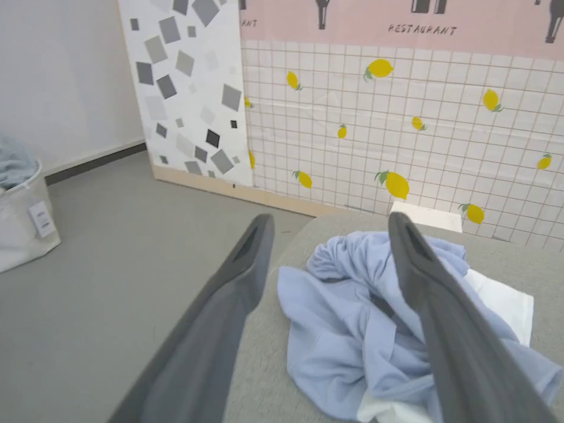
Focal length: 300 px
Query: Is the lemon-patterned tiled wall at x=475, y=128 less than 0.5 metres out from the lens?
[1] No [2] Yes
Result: [1] No
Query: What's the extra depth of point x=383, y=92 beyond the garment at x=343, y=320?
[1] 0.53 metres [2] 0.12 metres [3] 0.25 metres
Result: [1] 0.53 metres
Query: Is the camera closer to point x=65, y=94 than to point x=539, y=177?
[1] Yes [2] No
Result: [2] No
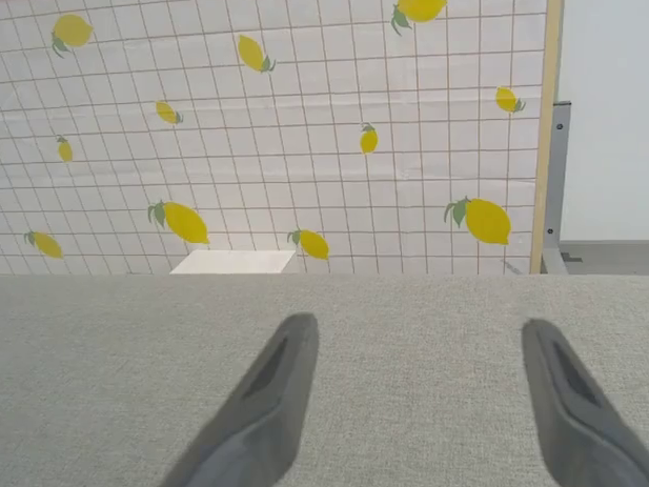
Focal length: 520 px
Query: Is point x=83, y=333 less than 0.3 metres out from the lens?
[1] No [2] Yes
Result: [1] No
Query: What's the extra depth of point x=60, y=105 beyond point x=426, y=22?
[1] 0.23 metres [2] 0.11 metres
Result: [1] 0.23 metres
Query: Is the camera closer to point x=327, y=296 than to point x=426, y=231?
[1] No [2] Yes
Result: [2] Yes
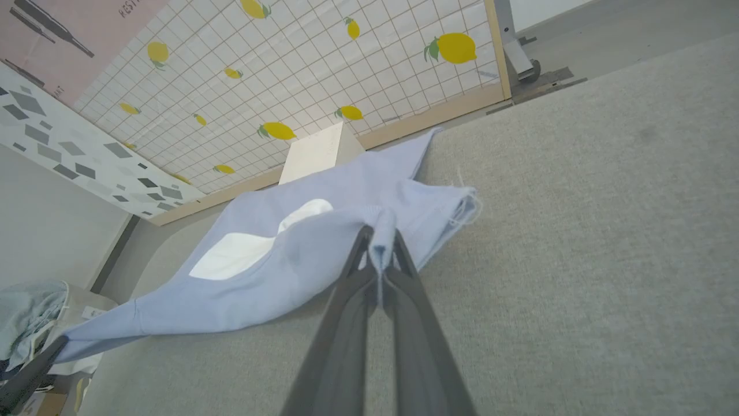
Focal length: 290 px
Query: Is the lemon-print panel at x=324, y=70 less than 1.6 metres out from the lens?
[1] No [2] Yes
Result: [2] Yes
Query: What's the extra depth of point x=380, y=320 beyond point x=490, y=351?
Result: 0.04 metres
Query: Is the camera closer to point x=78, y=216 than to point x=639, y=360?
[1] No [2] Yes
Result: [1] No
